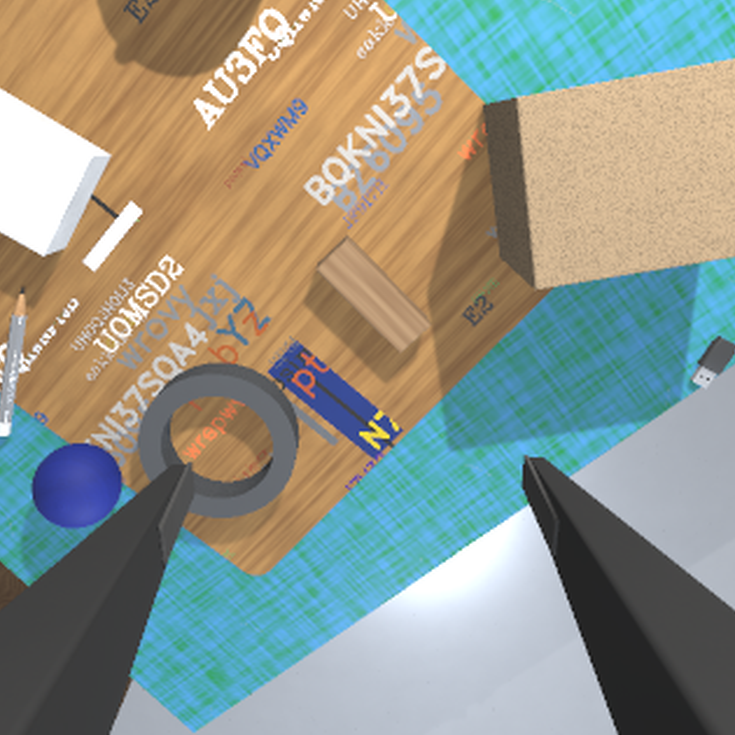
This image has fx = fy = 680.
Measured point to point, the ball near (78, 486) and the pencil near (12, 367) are 0.095 m apart.
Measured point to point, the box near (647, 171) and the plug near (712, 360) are 0.186 m apart.
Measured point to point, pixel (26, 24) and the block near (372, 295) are 0.261 m apart.
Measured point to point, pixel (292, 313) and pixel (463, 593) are 1.140 m apart.
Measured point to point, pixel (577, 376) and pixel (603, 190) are 0.170 m apart.
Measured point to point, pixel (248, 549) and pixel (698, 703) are 0.461 m apart.
